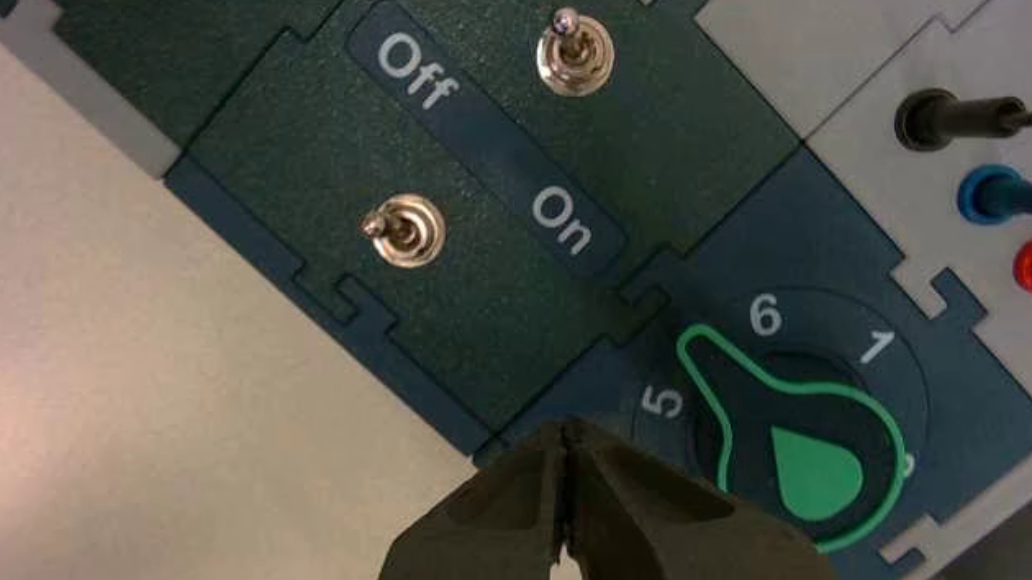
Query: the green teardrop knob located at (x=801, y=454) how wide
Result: 2.0 cm.
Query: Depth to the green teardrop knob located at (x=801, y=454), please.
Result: 15.2 cm.
